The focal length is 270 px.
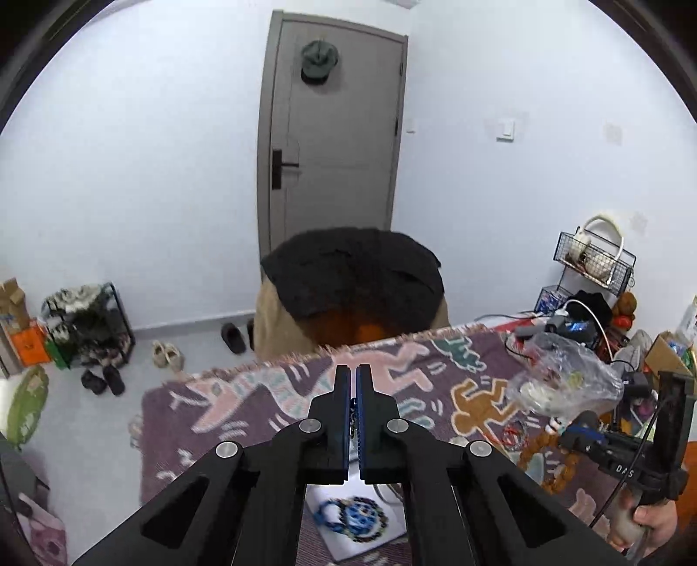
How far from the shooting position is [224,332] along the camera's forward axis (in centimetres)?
156.1

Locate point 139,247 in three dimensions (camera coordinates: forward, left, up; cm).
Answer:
(120.4, 125.9, 33.2)

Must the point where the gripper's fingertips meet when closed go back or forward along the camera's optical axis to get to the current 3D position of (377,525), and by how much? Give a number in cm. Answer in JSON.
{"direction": "forward", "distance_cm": 12.1}

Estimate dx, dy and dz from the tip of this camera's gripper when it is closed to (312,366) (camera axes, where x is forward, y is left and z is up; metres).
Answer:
(0.336, 0.067, -0.079)

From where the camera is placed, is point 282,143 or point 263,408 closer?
point 263,408

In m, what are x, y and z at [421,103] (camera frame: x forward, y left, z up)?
(1.227, -0.422, 1.183)

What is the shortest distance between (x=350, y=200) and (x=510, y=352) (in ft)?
4.524

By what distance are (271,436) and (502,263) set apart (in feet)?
3.533

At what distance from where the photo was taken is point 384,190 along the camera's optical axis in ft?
5.523

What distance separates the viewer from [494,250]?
1.041 metres

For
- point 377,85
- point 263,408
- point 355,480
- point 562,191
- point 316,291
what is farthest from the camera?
point 377,85

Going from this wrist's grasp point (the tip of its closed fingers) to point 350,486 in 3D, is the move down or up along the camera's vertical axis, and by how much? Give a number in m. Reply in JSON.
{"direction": "down", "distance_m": 0.211}

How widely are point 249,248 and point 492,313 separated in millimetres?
1389

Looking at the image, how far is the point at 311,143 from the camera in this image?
1342 millimetres

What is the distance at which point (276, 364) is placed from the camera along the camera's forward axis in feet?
1.520

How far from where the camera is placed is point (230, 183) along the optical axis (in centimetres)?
128.6

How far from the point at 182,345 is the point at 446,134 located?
6.622 ft

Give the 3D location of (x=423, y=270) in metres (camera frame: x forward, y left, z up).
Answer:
(0.714, -0.198, 0.089)

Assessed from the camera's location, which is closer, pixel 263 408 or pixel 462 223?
pixel 263 408

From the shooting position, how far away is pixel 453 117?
1054 millimetres

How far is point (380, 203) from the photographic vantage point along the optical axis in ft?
5.664

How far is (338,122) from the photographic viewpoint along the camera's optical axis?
1324mm

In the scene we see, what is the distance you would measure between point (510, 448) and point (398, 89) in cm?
189.6

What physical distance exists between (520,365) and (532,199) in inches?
26.88

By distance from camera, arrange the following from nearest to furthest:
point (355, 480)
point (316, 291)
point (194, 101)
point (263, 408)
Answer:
point (355, 480)
point (263, 408)
point (316, 291)
point (194, 101)

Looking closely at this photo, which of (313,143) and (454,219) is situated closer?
(454,219)

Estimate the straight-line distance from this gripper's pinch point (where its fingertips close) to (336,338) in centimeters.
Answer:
57.8
